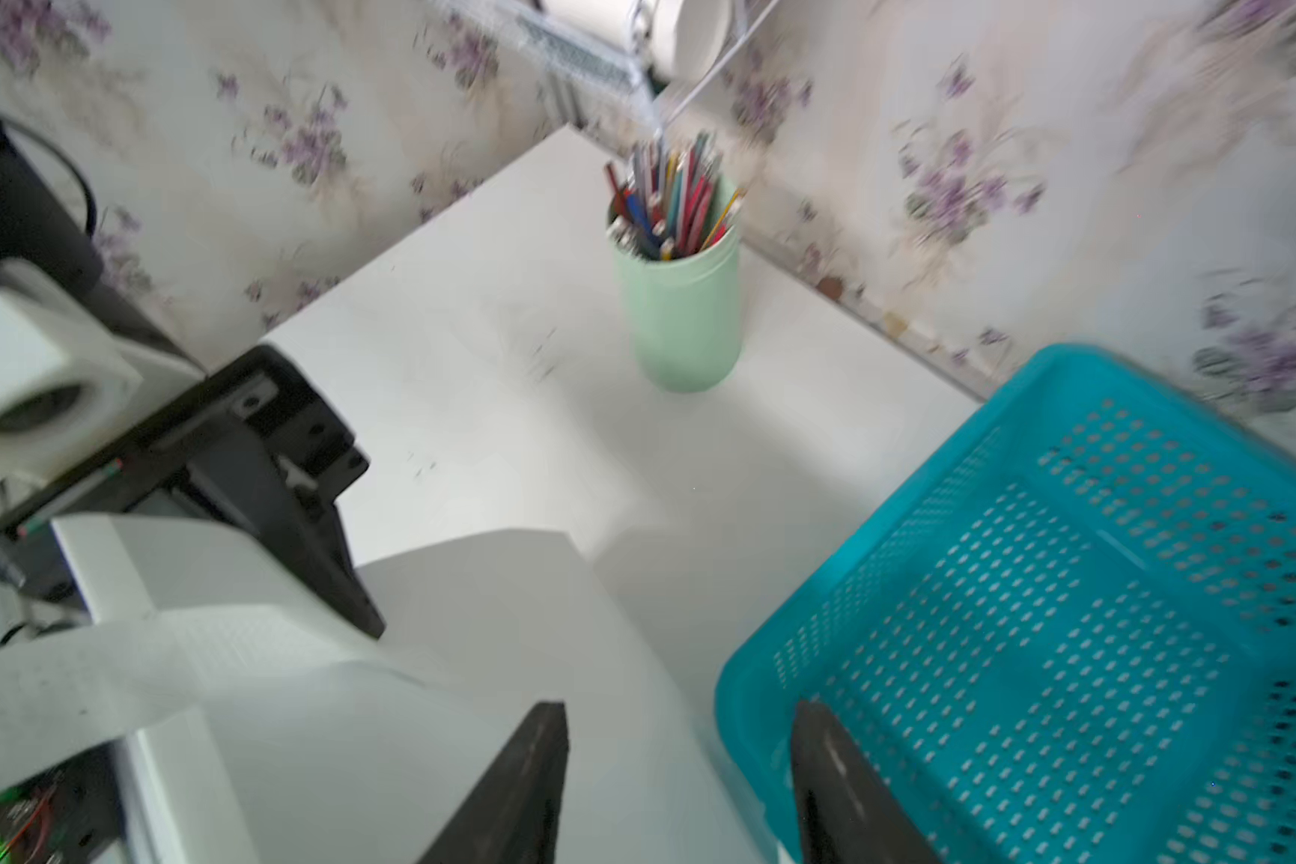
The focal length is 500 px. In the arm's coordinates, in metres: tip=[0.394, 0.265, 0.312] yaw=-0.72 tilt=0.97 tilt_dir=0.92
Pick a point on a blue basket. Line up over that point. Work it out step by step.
Blue basket: pixel (1086, 640)
Where the gripper would land: (715, 736)
Offset right in the picture ~ 0.269 m
Offset up in the picture ~ 0.058 m
Picture right, in the arm's axes = (cos(yaw), sin(yaw)) = (cos(-0.72), sin(-0.72)) = (0.752, -0.659)
Picture up, in the arm's axes = (-sin(yaw), cos(yaw)) = (0.659, 0.752)
Move = offset right * picture right + offset up * picture up = 0.269 * (0.752, -0.659) + 0.058 * (0.659, 0.752) = (0.241, -0.134) m
Goal = tip + move = (0.394, 0.265) + (0.241, -0.134) = (0.635, 0.131) m
Distance to move = sqrt(0.241**2 + (-0.134)**2) = 0.276 m
Lined up before moving (within 0.02 m)? 0.276 >= 0.02, so no
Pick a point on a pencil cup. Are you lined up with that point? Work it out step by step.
Pencil cup: pixel (682, 297)
Where the gripper would land: (715, 736)
Offset right in the picture ~ -0.011 m
Offset up in the picture ~ 0.272 m
Picture right, in the arm's axes = (cos(yaw), sin(yaw)) = (cos(-0.72), sin(-0.72)) = (0.752, -0.659)
Picture up, in the arm's axes = (-sin(yaw), cos(yaw)) = (0.659, 0.752)
Move = offset right * picture right + offset up * picture up = -0.011 * (0.752, -0.659) + 0.272 * (0.659, 0.752) = (0.171, 0.212) m
Goal = tip + move = (0.394, 0.265) + (0.171, 0.212) = (0.565, 0.477) m
Distance to move = sqrt(0.171**2 + 0.212**2) = 0.272 m
Lined up (within 0.02 m)? 0.272 >= 0.02, so no
